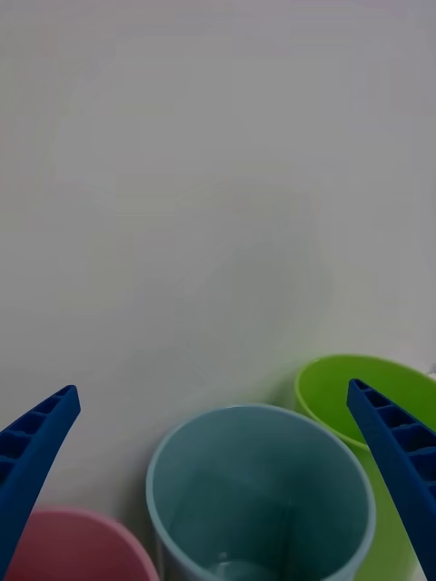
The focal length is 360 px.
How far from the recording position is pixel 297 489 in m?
0.331

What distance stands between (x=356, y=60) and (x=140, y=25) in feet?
0.718

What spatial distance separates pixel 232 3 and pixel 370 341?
44.4 cm

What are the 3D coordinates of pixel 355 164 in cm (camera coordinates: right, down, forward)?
(14.4, -13.3, 36.8)

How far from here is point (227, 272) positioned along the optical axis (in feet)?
1.001

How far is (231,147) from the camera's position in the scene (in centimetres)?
27.0

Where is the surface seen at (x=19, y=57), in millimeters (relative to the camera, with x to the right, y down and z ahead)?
(-101, -121, 181)

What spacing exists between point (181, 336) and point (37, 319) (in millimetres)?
113

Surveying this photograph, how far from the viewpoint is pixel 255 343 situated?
1.178ft

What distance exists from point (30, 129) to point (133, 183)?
0.212 feet

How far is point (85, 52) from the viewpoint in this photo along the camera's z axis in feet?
0.651

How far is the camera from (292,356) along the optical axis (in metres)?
0.409

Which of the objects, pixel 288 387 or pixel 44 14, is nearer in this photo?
pixel 44 14

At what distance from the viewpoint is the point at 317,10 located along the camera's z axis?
0.292 metres

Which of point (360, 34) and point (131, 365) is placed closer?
point (131, 365)

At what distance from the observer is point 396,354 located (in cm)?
59.8

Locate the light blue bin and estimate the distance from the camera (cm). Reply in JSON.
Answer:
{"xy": [262, 495], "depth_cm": 35.1}

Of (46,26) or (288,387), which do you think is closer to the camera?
(46,26)
